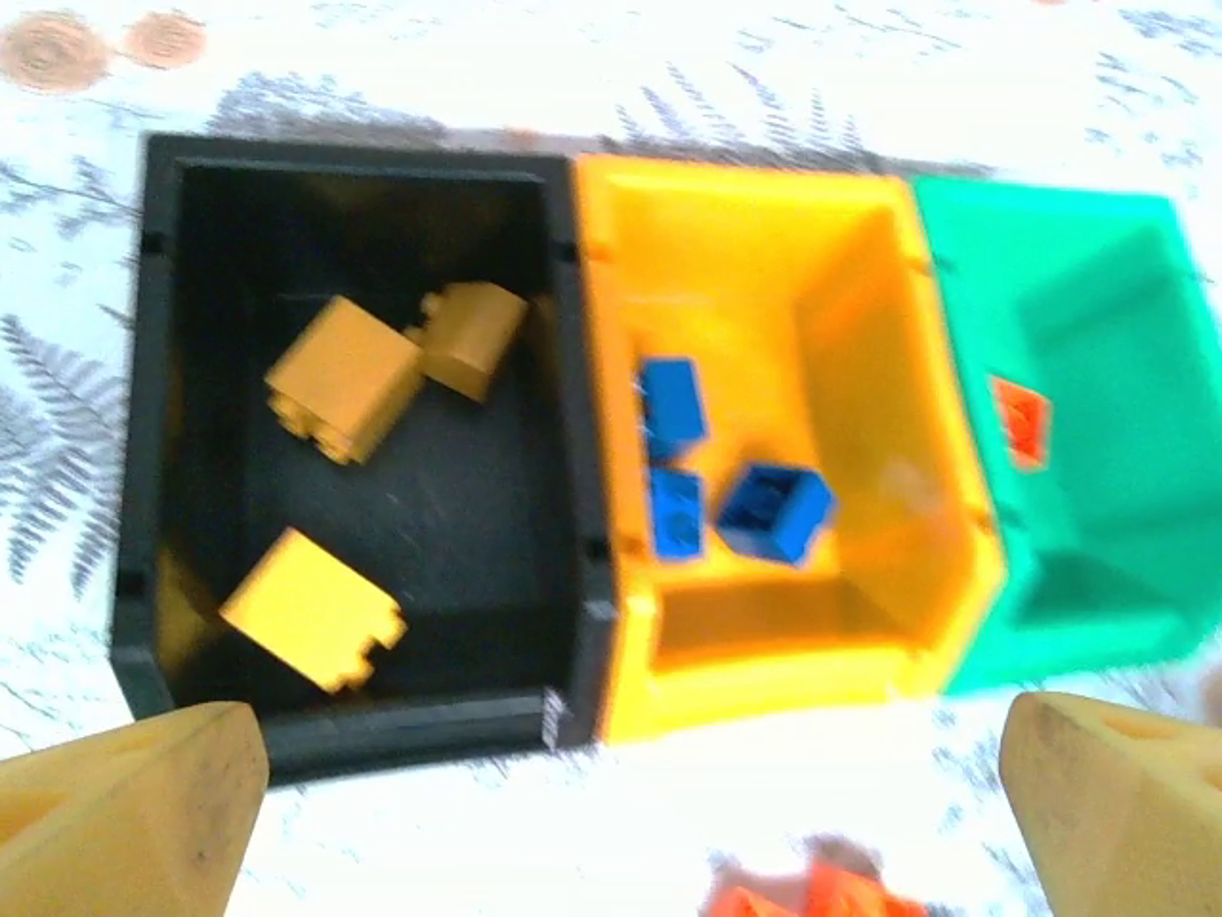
If a cover slid in from the right edge of the image, would the yellow lego at 302,606 be hidden after or before the blue lego at 778,505?
Answer:
after
Cropping away the half of the image without the yellow lego at 302,606, which half would be kept, right or left?
Answer:
left
